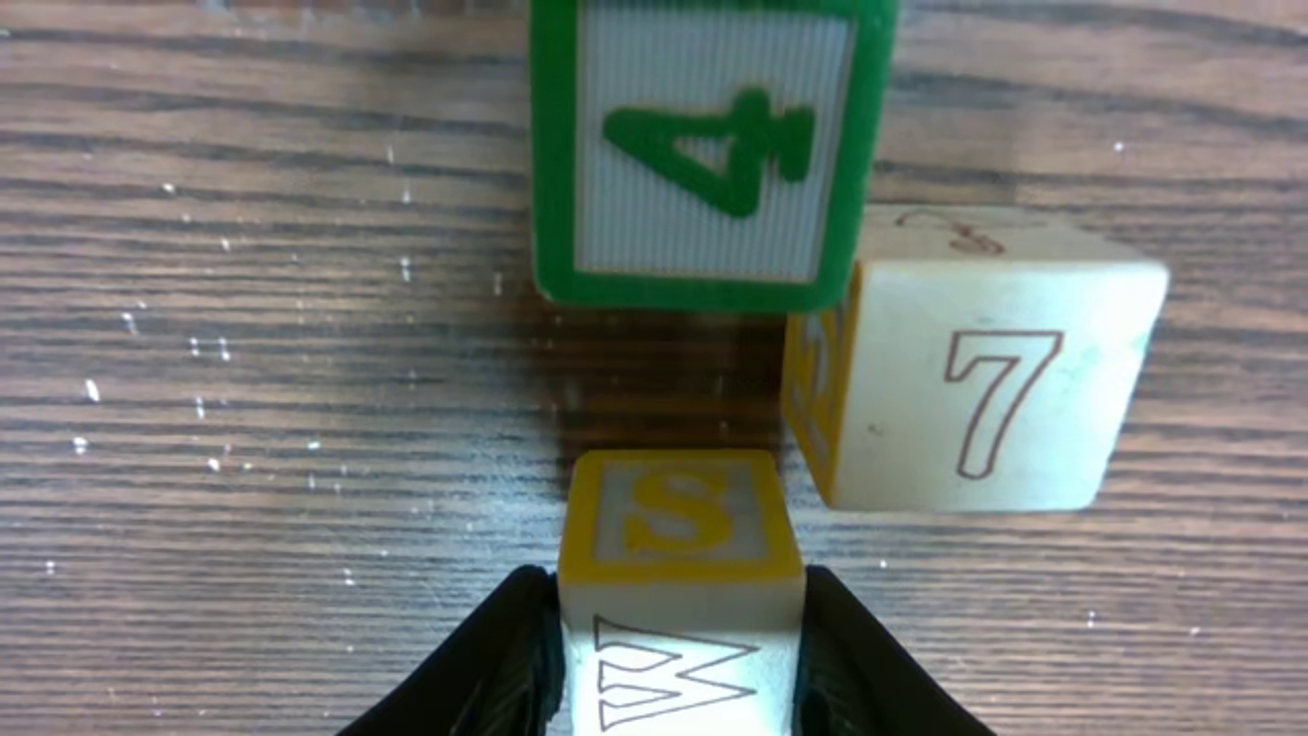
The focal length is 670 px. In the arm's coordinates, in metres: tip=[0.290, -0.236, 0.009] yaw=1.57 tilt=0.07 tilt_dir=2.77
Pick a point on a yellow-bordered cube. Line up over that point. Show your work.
Yellow-bordered cube: pixel (679, 536)
Spot straight below the gripper: (650, 604)
Offset right in the picture ≈ 0.004 m
Offset up in the picture ≈ 0.014 m
Picture right, in the arm's axes = (cos(yaw), sin(yaw)) = (cos(1.57), sin(1.57)) = (0.001, 1.000)
Picture up, in the arm's axes = (-sin(yaw), cos(yaw)) = (-1.000, 0.001)
Move = offset right × picture right + offset up × picture up = 0.004 × (0.001, 1.000) + 0.014 × (-1.000, 0.001) = (-0.014, 0.004) m
Goal = tip + move = (0.290, -0.236) + (-0.014, 0.004) = (0.276, -0.232) m
Length of the move = √((-0.014)² + 0.004²) = 0.015 m
Already lined up (within 0.02 m)? 0.015 < 0.02, so yes
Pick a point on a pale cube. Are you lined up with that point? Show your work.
Pale cube: pixel (992, 389)
Spot straight below the gripper: (650, 604)
Offset right in the picture ≈ 0.035 m
Offset up in the picture ≈ 0.040 m
Picture right, in the arm's axes = (cos(yaw), sin(yaw)) = (cos(1.57), sin(1.57)) = (0.001, 1.000)
Picture up, in the arm's axes = (-sin(yaw), cos(yaw)) = (-1.000, 0.001)
Move = offset right × picture right + offset up × picture up = 0.035 × (0.001, 1.000) + 0.040 × (-1.000, 0.001) = (-0.040, 0.035) m
Goal = tip + move = (0.290, -0.236) + (-0.040, 0.035) = (0.250, -0.201) m
Length of the move = √((-0.040)² + 0.035²) = 0.053 m
Lined up (within 0.02 m)? 0.053 ≥ 0.02, so no
